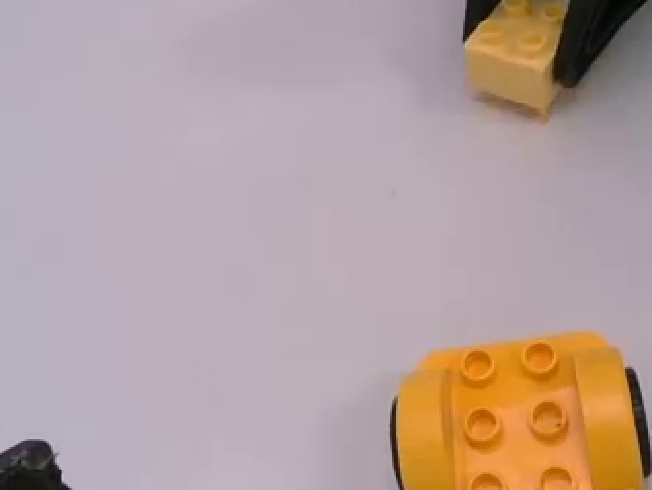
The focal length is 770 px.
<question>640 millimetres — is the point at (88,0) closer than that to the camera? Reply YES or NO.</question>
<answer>YES</answer>
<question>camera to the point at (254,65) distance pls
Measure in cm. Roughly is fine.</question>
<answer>33 centimetres</answer>
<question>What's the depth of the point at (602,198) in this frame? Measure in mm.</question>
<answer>237 millimetres</answer>
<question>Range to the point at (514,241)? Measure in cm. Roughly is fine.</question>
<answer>24 centimetres</answer>
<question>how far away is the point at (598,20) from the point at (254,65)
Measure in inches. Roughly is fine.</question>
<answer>6 inches</answer>
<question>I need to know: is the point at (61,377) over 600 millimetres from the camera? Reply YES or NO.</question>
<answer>NO</answer>
